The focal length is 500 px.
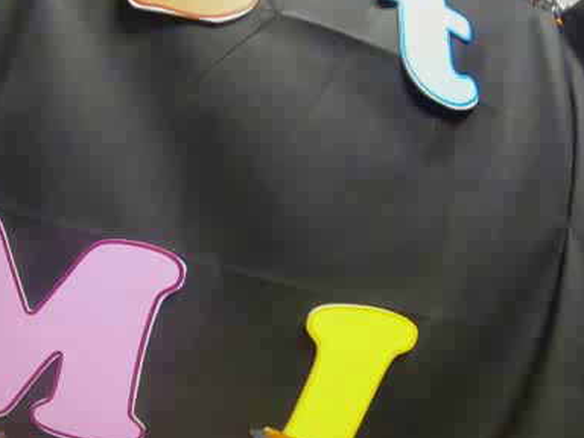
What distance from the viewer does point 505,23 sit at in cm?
79.6

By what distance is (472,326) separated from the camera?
0.68m

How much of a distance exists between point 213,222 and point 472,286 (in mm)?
393

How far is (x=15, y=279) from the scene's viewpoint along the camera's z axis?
49.7 centimetres

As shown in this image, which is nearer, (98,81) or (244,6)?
(98,81)

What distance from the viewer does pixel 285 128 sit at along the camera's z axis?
616mm

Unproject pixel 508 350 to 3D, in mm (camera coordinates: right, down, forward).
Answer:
(361, 220, 695)

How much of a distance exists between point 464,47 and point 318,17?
0.27 meters

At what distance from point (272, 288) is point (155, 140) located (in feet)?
0.81

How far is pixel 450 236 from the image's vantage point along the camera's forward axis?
26.59 inches

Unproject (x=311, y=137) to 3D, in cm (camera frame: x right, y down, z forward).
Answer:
(2.8, -11.7, 62.6)

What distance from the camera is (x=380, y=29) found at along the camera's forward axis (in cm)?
69.5

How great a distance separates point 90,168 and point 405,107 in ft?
1.46

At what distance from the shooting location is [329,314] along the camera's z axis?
1.976 feet

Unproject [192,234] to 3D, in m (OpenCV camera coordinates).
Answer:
(-0.117, 0.021, 0.568)

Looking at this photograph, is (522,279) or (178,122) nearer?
(178,122)

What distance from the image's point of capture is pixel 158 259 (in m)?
0.55

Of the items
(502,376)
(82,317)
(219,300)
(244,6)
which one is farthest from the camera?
(502,376)

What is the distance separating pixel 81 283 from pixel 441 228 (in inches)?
19.15

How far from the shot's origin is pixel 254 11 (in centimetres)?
63.2

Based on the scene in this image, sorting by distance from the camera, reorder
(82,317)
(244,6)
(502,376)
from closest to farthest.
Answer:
(82,317) < (244,6) < (502,376)

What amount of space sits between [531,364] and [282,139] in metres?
0.57
